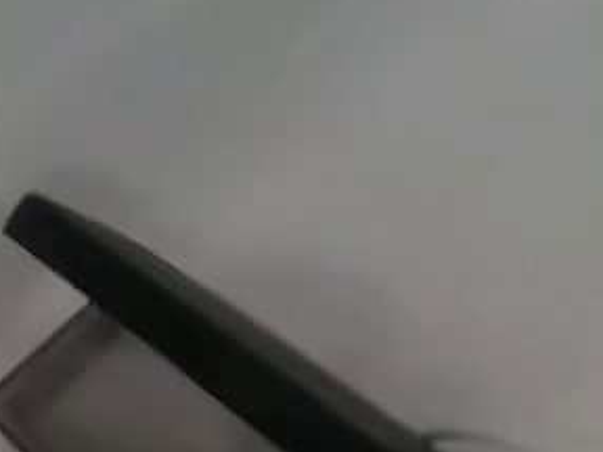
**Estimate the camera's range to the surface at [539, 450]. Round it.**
about 40 centimeters

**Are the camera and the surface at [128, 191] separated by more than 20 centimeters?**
yes

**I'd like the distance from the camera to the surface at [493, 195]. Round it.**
about 47 centimeters

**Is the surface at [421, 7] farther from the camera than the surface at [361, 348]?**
yes

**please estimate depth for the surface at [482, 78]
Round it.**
about 51 centimeters

